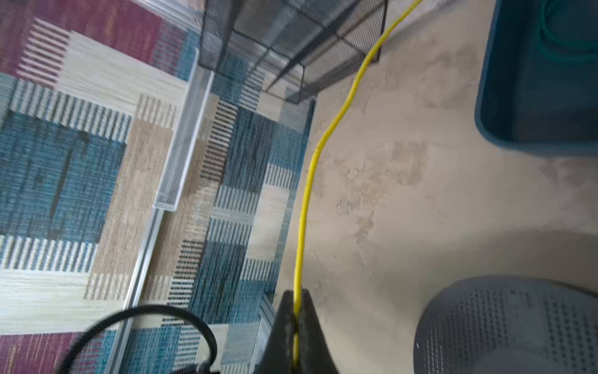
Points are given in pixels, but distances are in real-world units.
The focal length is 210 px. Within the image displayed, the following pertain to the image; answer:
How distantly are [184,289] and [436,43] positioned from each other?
0.86 metres

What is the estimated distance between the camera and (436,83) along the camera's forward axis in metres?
0.37

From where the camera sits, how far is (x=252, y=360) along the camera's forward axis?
0.75 m

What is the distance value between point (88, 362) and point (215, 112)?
0.72m

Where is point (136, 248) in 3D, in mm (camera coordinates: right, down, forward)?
(-445, 166, 586)

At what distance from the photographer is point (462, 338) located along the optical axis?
0.688 feet

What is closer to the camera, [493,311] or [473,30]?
[493,311]

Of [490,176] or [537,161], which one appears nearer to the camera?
[537,161]

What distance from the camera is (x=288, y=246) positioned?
2.275ft

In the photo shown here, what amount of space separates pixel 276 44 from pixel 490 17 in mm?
481

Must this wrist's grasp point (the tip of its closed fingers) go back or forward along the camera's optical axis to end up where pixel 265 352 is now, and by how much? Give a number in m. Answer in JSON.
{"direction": "back", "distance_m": 0.032}

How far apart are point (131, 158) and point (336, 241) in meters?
0.58

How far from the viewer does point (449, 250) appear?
295 mm

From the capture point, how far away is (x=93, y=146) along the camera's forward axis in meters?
0.53

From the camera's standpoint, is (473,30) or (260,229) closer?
(473,30)

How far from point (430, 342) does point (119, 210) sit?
0.71m

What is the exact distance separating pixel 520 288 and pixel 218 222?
675mm

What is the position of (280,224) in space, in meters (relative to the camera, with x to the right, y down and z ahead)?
(-0.056, 0.140, 0.789)

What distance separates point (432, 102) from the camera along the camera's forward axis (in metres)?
0.37

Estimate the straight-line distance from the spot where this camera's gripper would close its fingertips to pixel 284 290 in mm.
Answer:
615

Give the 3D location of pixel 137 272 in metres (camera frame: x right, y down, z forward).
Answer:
(-0.428, 0.224, 0.569)

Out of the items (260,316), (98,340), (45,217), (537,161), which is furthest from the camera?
(260,316)

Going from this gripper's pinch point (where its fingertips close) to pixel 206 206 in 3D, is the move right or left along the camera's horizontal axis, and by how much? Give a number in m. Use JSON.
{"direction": "left", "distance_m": 0.283}

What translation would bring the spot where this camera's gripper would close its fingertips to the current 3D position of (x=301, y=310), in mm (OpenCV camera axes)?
(3, -6, -15)

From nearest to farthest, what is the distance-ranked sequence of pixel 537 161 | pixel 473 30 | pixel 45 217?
pixel 537 161
pixel 473 30
pixel 45 217

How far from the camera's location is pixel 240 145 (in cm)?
70.5

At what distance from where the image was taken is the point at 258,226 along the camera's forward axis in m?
0.75
